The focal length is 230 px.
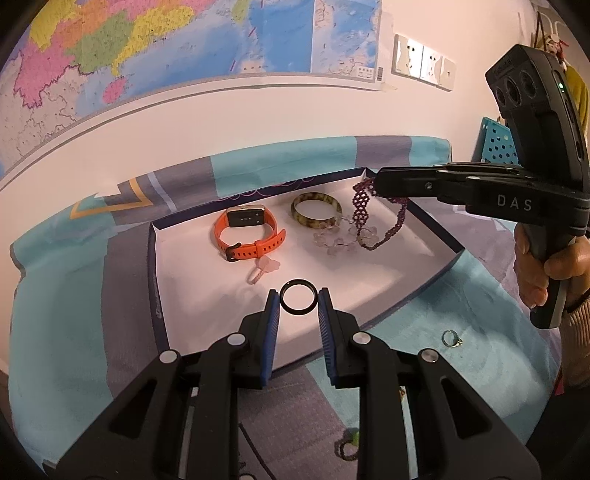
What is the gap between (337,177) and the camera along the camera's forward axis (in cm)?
30.0

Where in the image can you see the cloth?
(55, 295)

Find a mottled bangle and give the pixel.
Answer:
(316,208)

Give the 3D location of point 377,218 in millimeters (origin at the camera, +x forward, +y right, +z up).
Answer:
(276, 102, 26)

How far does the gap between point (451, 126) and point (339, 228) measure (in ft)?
1.880

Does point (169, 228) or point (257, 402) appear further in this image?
point (169, 228)

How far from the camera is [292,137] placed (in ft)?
1.104

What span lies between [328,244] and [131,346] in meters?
0.216

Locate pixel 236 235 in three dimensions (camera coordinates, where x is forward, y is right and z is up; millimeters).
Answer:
(240, -65, 3)

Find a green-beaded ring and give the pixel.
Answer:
(349, 445)

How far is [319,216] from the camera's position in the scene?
27.0cm

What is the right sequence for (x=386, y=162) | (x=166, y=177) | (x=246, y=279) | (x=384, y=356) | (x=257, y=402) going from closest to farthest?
1. (x=384, y=356)
2. (x=257, y=402)
3. (x=246, y=279)
4. (x=166, y=177)
5. (x=386, y=162)

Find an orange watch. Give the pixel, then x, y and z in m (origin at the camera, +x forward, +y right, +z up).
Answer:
(249,232), at (0.244, -0.052, 0.006)

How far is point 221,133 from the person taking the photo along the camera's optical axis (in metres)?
0.282

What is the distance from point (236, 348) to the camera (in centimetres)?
7.2

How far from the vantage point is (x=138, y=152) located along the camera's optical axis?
236 millimetres

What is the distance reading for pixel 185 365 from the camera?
0.066 meters

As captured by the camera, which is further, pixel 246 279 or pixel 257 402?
pixel 246 279

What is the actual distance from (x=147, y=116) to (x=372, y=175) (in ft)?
1.055

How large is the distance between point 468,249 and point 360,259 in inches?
6.66

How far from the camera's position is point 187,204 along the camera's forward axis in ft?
0.987

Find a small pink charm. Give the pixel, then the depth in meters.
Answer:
(264, 268), 0.207 meters

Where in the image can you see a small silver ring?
(451, 338)
